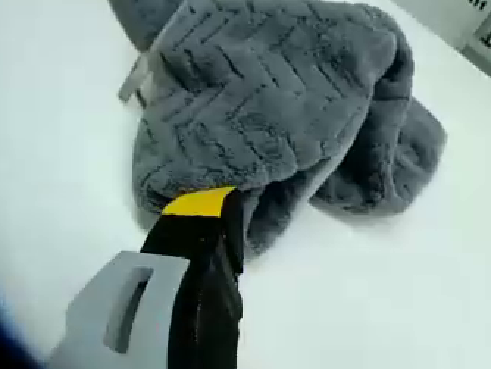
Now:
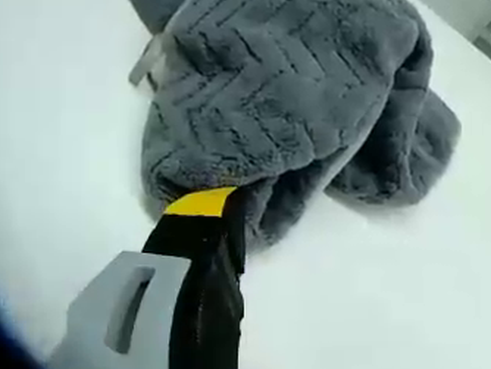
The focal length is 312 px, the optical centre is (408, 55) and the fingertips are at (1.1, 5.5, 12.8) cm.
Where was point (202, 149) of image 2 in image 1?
[189, 162]
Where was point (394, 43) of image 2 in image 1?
[373, 56]
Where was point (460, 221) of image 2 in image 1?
[447, 228]
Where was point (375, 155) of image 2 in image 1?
[358, 165]
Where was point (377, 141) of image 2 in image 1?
[359, 152]
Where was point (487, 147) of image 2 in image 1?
[474, 155]
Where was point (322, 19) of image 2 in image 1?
[302, 34]
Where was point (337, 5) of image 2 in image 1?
[316, 20]
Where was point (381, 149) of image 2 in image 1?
[364, 159]
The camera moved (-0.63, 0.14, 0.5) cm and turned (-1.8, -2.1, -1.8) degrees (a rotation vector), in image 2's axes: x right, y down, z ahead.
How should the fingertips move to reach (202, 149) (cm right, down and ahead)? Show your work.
Match in image 1: (189, 162)
Lens distortion: too large to triangulate
Estimated depth ≈ 10.9 cm
Right of the camera ≈ -9.0 cm
Down from the camera ≈ 4.1 cm
From the fingertips = (right, down, depth) - fingertips = (-9.0, 4.1, 10.9) - (1.1, 5.5, 12.8) = (-10.1, -1.4, -1.9) cm
Is that point where the fingertips would close? no
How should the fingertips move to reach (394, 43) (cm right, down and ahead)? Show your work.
Match in image 1: (373, 56)
Lens distortion: small
Corrected for the turn = (373, 56) rotated by (1.8, 2.1, 1.8) degrees = (385, 45)
Disparity in x = 385 - 394 = -9 px, too small to triangulate
Estimated depth ≈ 20.0 cm
Right of the camera = (x - centre x) × depth / focal length = (394 - 408) × 20.0 / 312 = -0.9 cm
Down from the camera = (y - centre y) × depth / focal length = (43 - 55) × 20.0 / 312 = -0.8 cm
From the fingertips = (right, down, depth) - fingertips = (-0.9, -0.8, 20.0) - (1.1, 5.5, 12.8) = (-2.0, -6.3, 7.2) cm
Is that point where the fingertips would close? no
